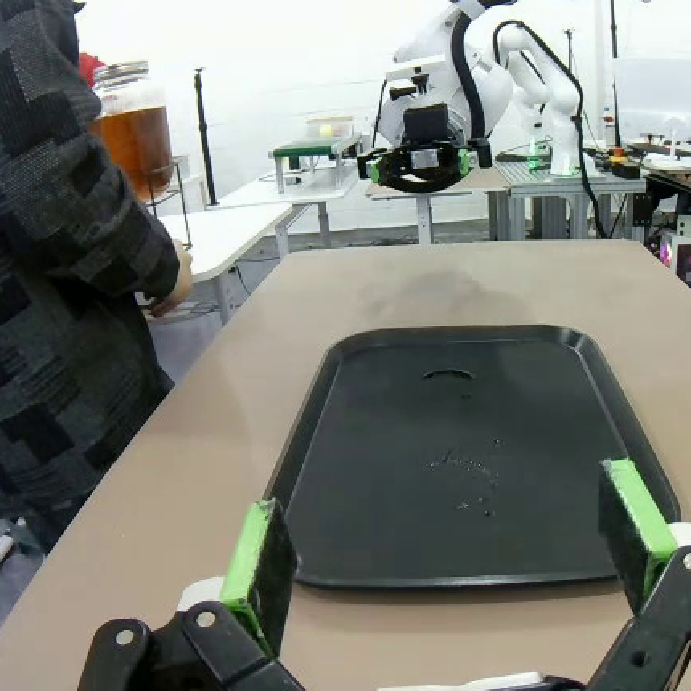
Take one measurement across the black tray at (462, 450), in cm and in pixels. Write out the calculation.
Physical size ≈ 26.9 cm
Edge pixels: (277, 462), (655, 452)
Size in the image = √((655 - 277)² + (462 - 452)²) = 378 px
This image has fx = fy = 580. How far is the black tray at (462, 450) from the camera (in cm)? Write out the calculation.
Distance = focal length · physical size / size in the image = 580 · 26.9 / 378 = 41.3 cm
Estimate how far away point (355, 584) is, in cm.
30.2
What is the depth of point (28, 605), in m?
0.278
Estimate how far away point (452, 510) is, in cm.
36.7
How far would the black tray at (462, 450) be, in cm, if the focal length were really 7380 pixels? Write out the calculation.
Distance = focal length · physical size / size in the image = 7380 · 26.9 / 378 = 525.2 cm
